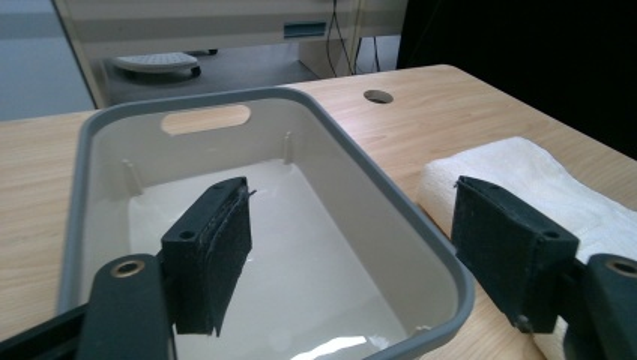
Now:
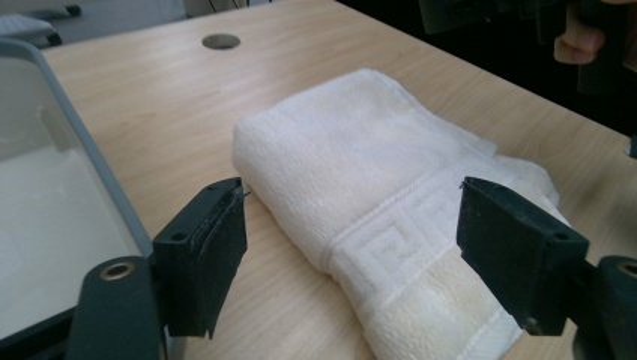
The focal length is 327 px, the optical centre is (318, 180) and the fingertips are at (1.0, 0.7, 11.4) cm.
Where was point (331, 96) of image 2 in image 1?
[496, 155]
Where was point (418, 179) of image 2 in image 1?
[579, 230]
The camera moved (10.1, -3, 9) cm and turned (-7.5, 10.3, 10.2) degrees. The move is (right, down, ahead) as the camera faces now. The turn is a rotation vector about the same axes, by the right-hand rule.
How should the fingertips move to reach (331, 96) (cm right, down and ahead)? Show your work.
Match in image 1: (496, 155)
Lens distortion: small
With the camera's turn undone = (496, 155) rotated by (7.5, -10.3, -10.2) degrees = (419, 90)
Disparity in x = 419 - 331 = 88 px
Pixels from centre = 419 - 318 = 101 px
Depth = (focal length * move right - pixels from centre * move ahead) / disparity = (327 * 10.1 - 101 * 9) / 88 = (3302.7 - 909) / 88 = 2393.7 / 88 = 27.2 cm
Right of the camera = (x - centre x) * depth / focal length = (331 - 318) * 27.2 / 327 = 1.1 cm
Down from the camera = (y - centre y) * depth / focal length = (96 - 180) * 27.2 / 327 = -7.0 cm
Offset = (right, down, depth) - fingertips = (1.1, -7.0, 27.2) - (1.0, 0.7, 11.4) = (0.1, -7.7, 15.8) cm
Between the fingers? no
